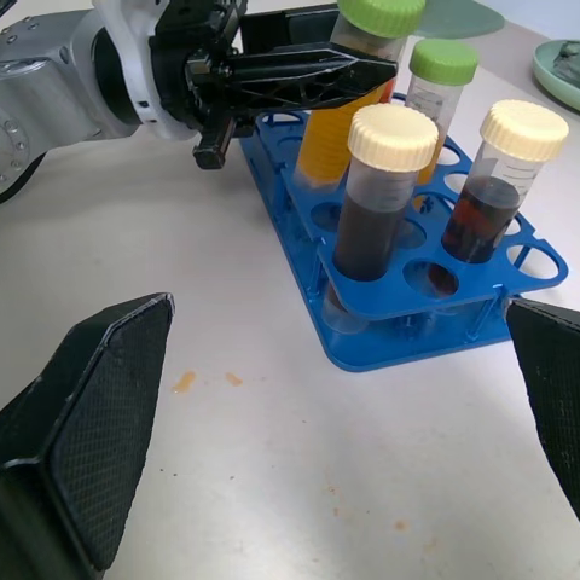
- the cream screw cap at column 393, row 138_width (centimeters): 3.3
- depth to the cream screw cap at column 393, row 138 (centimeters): 17.9
